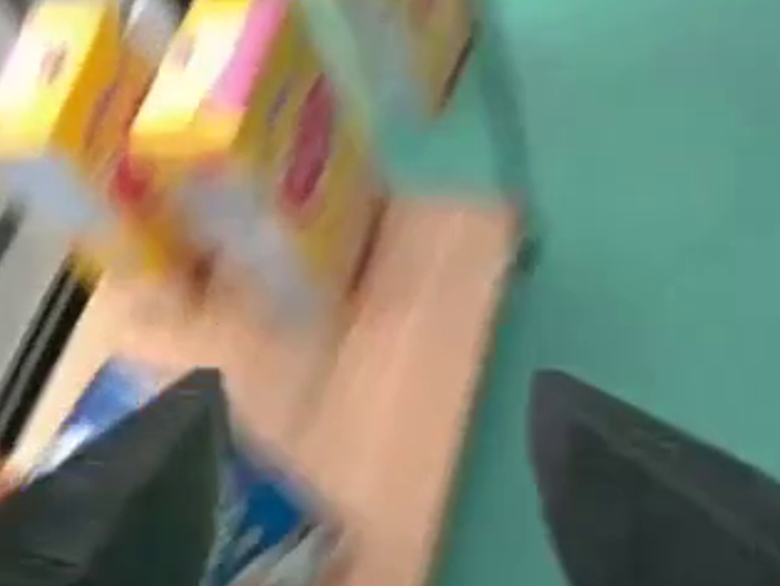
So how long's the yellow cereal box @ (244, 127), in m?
0.121 metres.
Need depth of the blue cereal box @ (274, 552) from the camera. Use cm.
24.0 centimetres.
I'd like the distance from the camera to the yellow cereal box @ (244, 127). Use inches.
9.9 inches.
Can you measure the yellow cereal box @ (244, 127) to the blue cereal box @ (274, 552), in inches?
5.1 inches.
